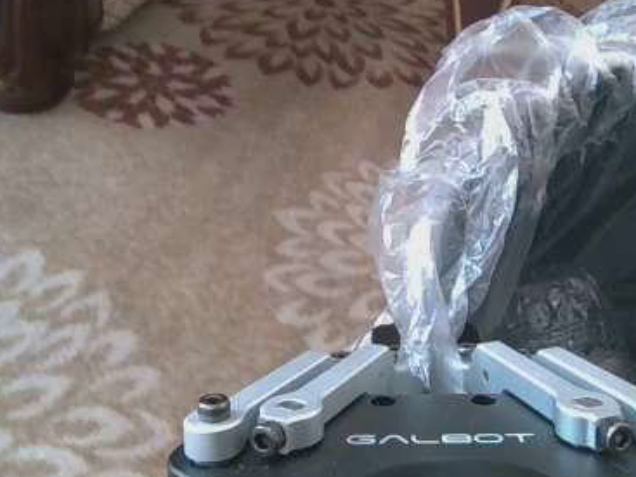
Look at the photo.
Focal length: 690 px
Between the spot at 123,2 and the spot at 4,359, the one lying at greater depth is the spot at 123,2.
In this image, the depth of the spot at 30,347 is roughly 63.4 cm.
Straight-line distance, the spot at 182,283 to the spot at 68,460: 20.2 cm.
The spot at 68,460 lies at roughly 56.7 cm from the camera.
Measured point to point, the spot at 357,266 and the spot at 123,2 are 51.7 cm apart.
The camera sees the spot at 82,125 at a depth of 86.7 cm.
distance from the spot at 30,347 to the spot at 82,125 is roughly 33.4 cm
